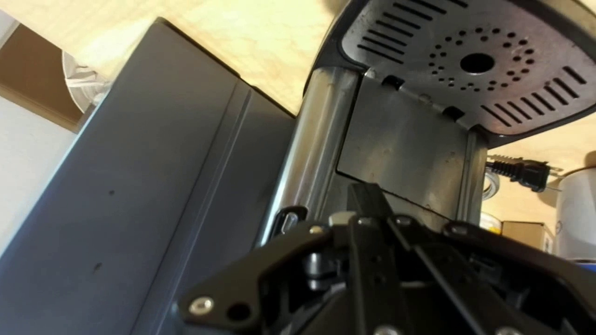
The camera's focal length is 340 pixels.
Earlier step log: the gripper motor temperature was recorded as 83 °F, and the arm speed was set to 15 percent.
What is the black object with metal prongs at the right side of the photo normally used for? It is normally used to connect an electrical device to a power outlet.
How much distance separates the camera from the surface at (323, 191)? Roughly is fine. It's 20 centimetres away.
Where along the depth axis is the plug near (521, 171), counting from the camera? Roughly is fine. I'd say 32 centimetres.
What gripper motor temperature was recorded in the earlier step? 83 °F
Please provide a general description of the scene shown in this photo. The photo shows a metallic and black appliance with a perforated metal tray, standing on a light wood-toned surface beside a large dark grey panelled object. Black mechanical gripper parts with visible screws occupy the lower part of the view. A black electrical plug and a few partly visible items appear at the right edge.
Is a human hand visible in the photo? No, there is no human hand visible in the photo.
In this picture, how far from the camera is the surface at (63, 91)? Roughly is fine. 98 centimetres, roughly.
